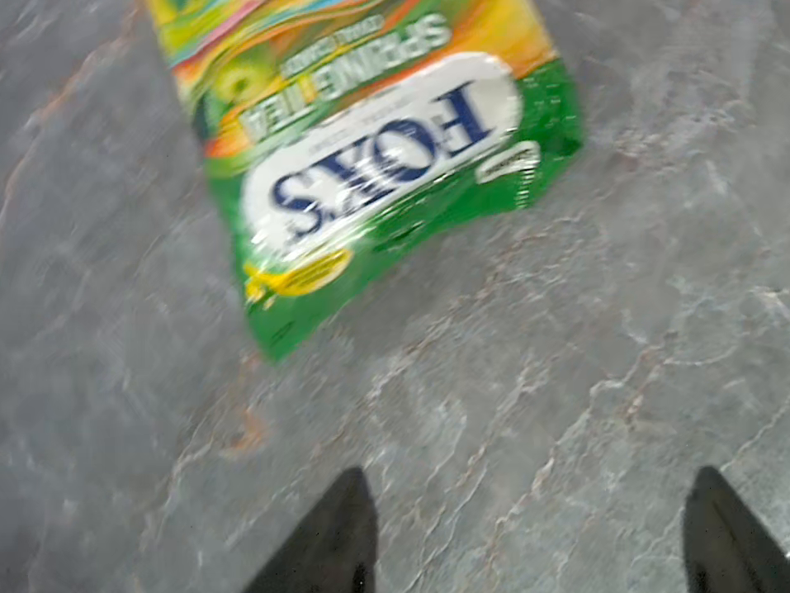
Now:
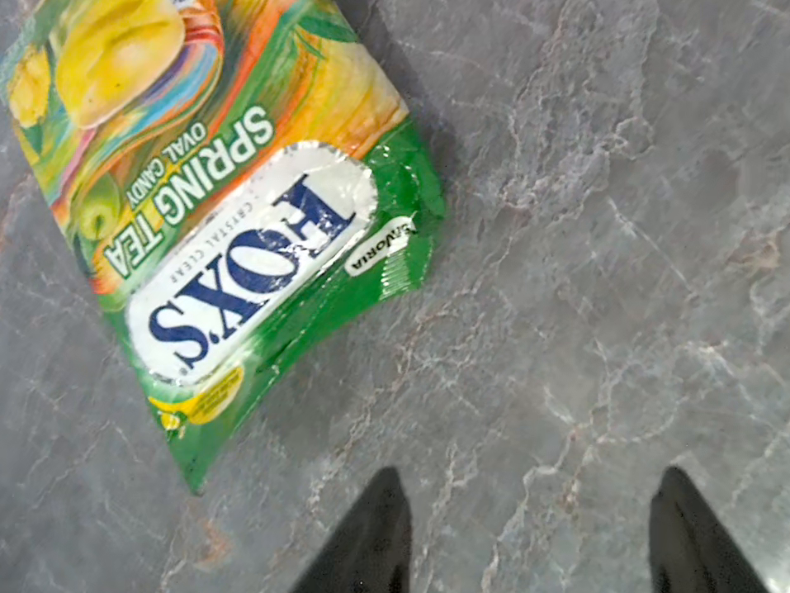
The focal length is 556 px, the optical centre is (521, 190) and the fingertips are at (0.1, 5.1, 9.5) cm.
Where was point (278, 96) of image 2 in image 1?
[458, 9]
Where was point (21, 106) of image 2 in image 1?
out of view
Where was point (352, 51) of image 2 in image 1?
out of view
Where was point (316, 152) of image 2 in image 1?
[484, 64]
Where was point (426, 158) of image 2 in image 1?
[571, 94]
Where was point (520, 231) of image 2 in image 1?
[627, 175]
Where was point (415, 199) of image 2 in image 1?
[546, 128]
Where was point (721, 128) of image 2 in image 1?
out of view
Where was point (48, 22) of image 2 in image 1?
out of view
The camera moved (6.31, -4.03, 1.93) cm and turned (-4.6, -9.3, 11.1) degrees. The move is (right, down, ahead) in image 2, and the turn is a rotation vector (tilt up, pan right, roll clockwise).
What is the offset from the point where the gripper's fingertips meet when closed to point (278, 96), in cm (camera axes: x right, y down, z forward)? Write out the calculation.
Same point in image 1: (458, 9)
Lens distortion: small
With the camera's turn undone = (458, 9) rotated by (4.6, 9.3, -11.1) degrees = (509, -32)
Parallax in x = 509 - 278 = 231 px
Pixels from centre = 509 - 521 = -12 px
Depth = (focal length * move right - pixels from centre * move ahead) / parallax = (556 * 6.31 - (-12) * 1.93) / 231 = (3508.36 - (-23.16)) / 231 = 3531.52 / 231 = 15.3 cm
Right of the camera ≈ -6.7 cm
Down from the camera ≈ -2.4 cm
Offset = (right, down, depth) - fingertips = (-6.7, -2.4, 15.3) - (0.1, 5.1, 9.5) = (-6.8, -7.5, 5.8) cm
Would the fingertips close on that exact spot? no
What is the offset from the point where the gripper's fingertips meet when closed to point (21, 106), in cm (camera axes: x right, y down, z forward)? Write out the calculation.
Same point in image 1: out of view, so can't triangulate
Estimated depth ≈ 18.5 cm
Right of the camera ≈ -16.7 cm
Down from the camera ≈ -2.6 cm
Offset = (right, down, depth) - fingertips = (-16.7, -2.6, 18.5) - (0.1, 5.1, 9.5) = (-16.8, -7.7, 9.0) cm
Would the fingertips close on that exact spot? no
